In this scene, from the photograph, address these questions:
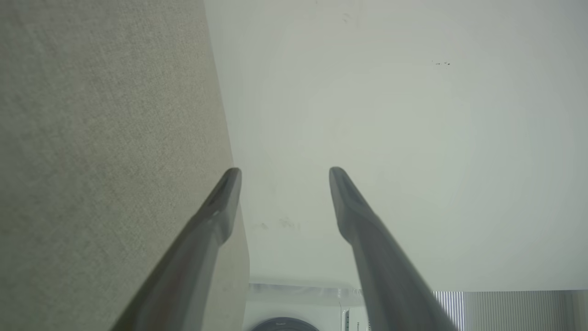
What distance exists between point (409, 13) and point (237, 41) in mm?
400

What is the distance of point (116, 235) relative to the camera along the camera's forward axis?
0.162 meters

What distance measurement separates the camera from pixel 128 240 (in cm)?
17.2

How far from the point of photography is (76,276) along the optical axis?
5.27 inches

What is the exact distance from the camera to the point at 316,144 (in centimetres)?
69.4

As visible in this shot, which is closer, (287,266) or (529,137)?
(529,137)

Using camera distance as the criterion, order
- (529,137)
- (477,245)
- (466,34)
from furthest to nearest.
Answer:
(477,245) → (529,137) → (466,34)

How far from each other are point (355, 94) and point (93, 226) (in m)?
0.586

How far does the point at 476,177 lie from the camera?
71.6 cm

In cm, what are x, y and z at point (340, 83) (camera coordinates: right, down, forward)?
(12.5, -19.4, 58.4)

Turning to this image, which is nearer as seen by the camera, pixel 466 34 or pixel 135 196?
pixel 135 196

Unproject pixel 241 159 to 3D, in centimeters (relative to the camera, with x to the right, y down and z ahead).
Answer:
(-16.8, 0.5, 74.6)

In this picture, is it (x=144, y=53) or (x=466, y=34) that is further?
(x=466, y=34)

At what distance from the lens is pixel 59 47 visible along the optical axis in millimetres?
117

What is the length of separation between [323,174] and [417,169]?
11.99 inches

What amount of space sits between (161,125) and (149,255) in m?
0.117

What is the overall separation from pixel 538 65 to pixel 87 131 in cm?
84.4

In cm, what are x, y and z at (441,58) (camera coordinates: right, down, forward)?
(36.3, -24.1, 53.3)

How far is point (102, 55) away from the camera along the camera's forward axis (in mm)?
143

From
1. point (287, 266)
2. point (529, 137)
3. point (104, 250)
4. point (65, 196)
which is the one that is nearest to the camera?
point (65, 196)

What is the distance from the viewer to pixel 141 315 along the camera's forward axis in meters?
0.049

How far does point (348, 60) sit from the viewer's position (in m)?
0.552

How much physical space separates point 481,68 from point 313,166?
0.512 m
